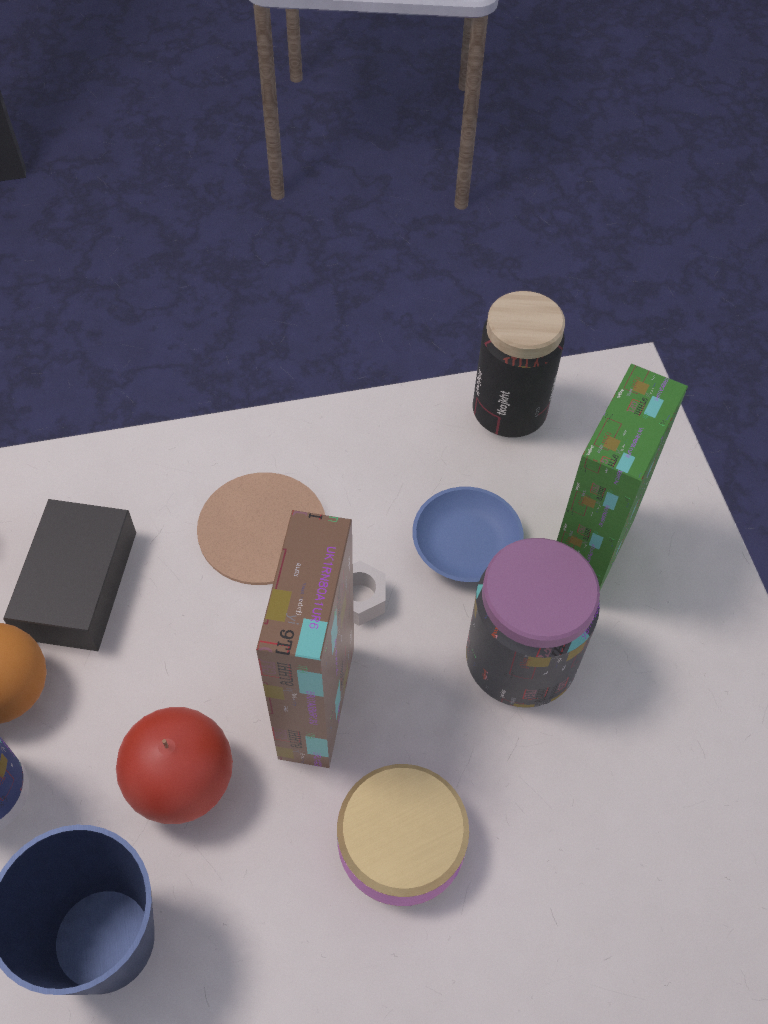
I'm trying to figure out if the cup at pixel (75, 913) or the jar at pixel (518, 363) is closer to the camera. Which?
=> The cup.
Distance of the cup at pixel (75, 913) relative to the jar at pixel (518, 363)? In centimeters, please.
=> 48.9 cm.
is the can at pixel (402, 834) more distant from the lens than pixel (706, 268)
Answer yes or no.
=> No.
Which is farther away in this picture, the box at pixel (619, 466) or pixel (637, 536)?
=> Pixel (637, 536).
At what distance from the camera does pixel (630, 476) appear? In centimeters, please.
=> 67.2 cm.
What's the camera's distance to pixel (177, 711)? In centimeters, please.
=> 70.5 cm.
